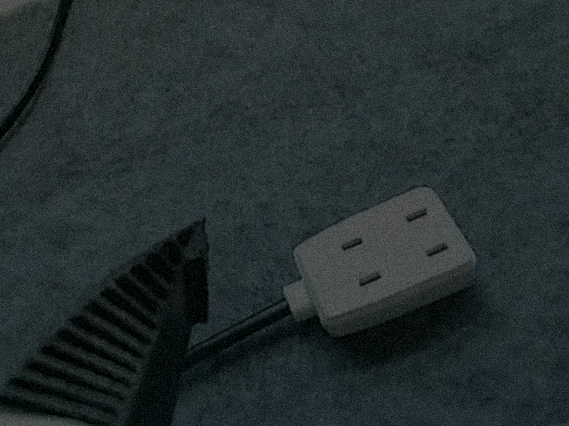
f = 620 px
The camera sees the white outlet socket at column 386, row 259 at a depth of 18.8 cm.
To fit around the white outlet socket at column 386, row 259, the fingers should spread 3.3 cm.
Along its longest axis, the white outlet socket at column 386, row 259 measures 5.0 cm.
